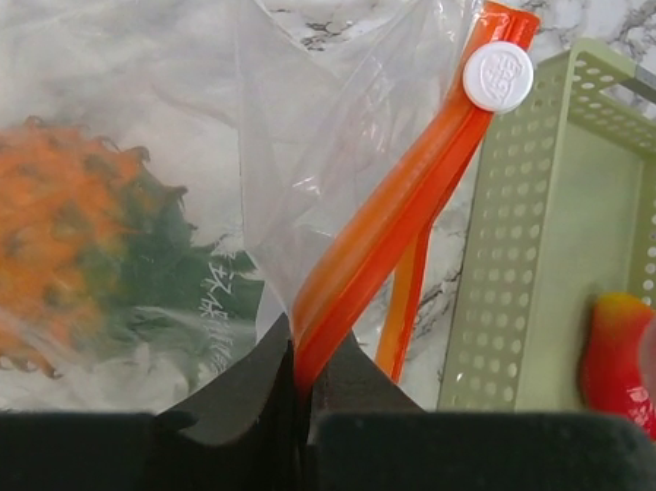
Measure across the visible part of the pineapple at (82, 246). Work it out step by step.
Physical span ≈ 12.3 cm
Opposite edges: (45, 373), (113, 144)
Span in the image = sqrt((113 - 45)^2 + (373 - 144)^2) = 239 px
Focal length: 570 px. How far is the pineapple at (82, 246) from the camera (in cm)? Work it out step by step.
Depth = focal length * physical span / span in the image = 570 * 12.3 / 239 = 29.3 cm
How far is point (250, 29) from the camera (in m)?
0.348
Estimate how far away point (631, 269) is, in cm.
51.6
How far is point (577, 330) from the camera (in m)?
0.483
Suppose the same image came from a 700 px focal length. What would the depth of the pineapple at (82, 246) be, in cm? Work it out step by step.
Depth = focal length * physical span / span in the image = 700 * 12.3 / 239 = 36.0 cm
